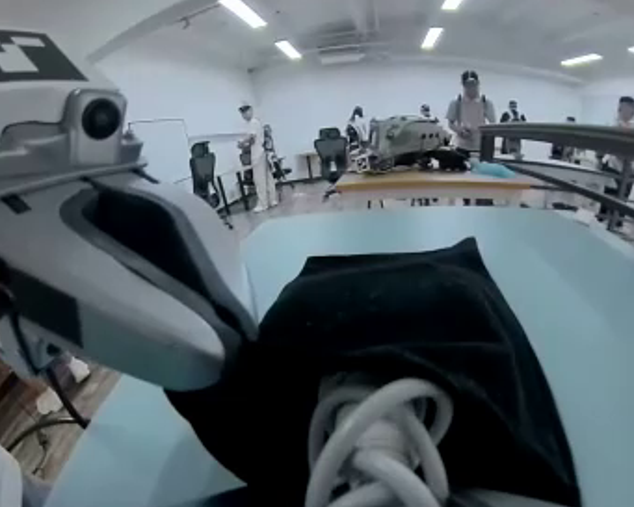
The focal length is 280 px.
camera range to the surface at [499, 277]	321 mm.
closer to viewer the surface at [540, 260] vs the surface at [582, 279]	The surface at [582, 279].
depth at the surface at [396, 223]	576 mm.
